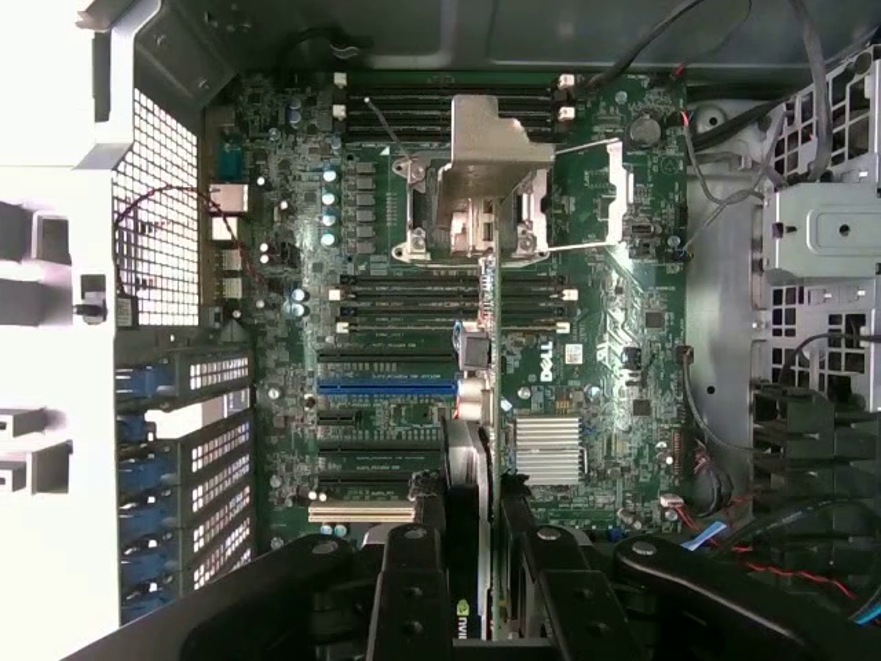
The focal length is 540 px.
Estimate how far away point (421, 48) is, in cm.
33.3
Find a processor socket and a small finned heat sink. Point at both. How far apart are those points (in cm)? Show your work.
Processor socket: at (529, 210), depth ≈ 34.8 cm
Small finned heat sink: at (547, 448), depth ≈ 35.5 cm
Offset in the image plane ≈ 15.5 cm
Depth offset = 35.5 − 34.8 = 0.7 cm
Total distance = √(offset in the image plane² + depth offset²) = √(15.5² + 0.7²) = 15.5 cm
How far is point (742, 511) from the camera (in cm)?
36.2
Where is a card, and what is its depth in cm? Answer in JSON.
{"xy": [470, 484], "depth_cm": 14.3}
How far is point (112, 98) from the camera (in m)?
0.22
